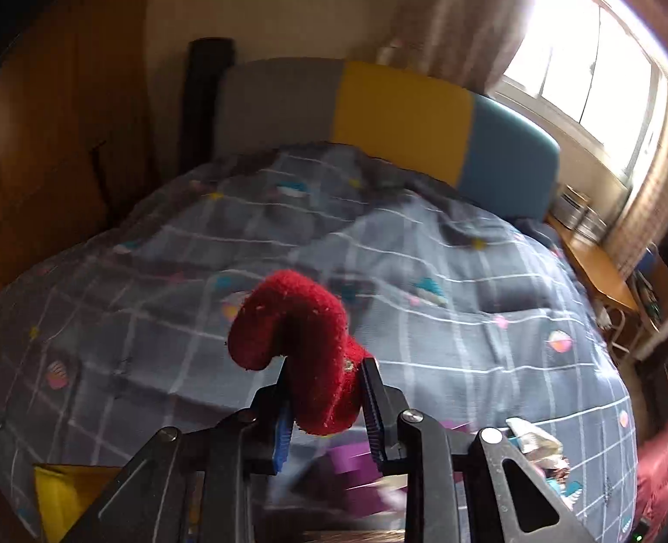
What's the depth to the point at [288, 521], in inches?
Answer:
Approx. 7.3 in.
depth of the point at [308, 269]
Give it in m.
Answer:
Approx. 0.409 m.
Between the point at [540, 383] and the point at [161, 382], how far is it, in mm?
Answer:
Approx. 610 mm.
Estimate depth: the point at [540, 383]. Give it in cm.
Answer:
Approx. 33.9 cm.
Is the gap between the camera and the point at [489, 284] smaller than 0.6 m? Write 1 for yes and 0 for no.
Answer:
1
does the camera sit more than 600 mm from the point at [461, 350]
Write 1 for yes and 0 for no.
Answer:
0
